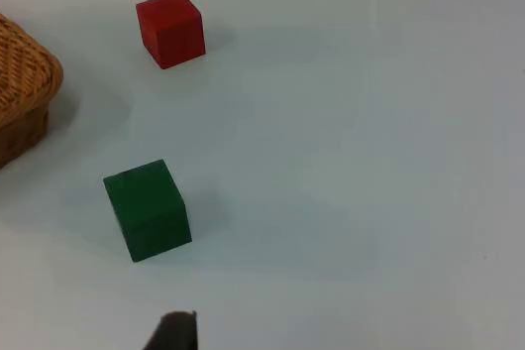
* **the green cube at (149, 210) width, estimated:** 1.9 in.
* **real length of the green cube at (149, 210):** 2.7 in.
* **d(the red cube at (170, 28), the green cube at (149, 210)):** 8.6 in.
